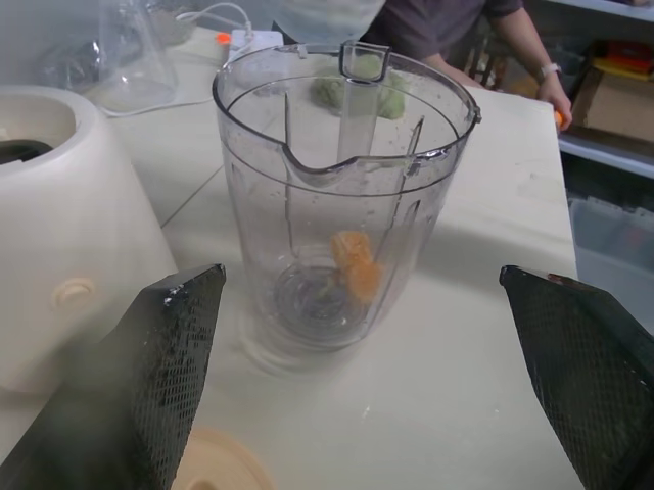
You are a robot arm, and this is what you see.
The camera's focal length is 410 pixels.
**Question:** Does point (297, 365) lie farther from the camera than point (151, 475)? Write 1 for yes and 0 for no.
**Answer:** 1

**Question:** Find the real distance, not the image one, between point (30, 144) and point (117, 278). I need it in cm. A rough figure will do.
**Answer:** 9

**Question:** the depth at point (117, 278)? I need it in cm. A rough figure will do.
**Answer:** 23

